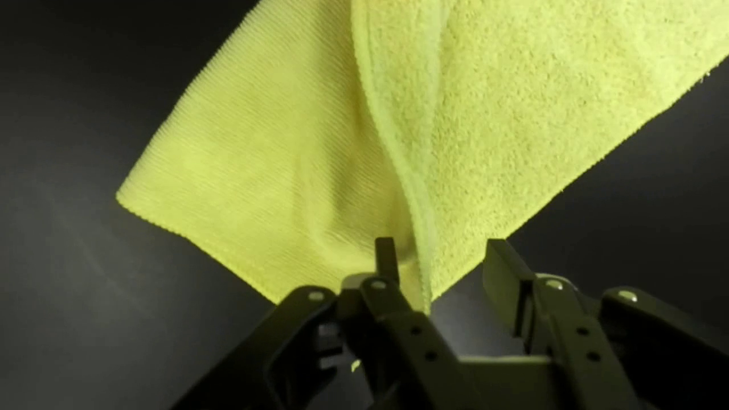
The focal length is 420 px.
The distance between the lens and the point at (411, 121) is 17.7 centimetres.
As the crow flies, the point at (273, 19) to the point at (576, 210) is 17.8 centimetres.
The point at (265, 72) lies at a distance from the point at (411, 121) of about 6.5 centimetres.
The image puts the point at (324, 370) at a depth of 11.8 centimetres.
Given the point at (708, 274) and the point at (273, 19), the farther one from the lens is the point at (708, 274).
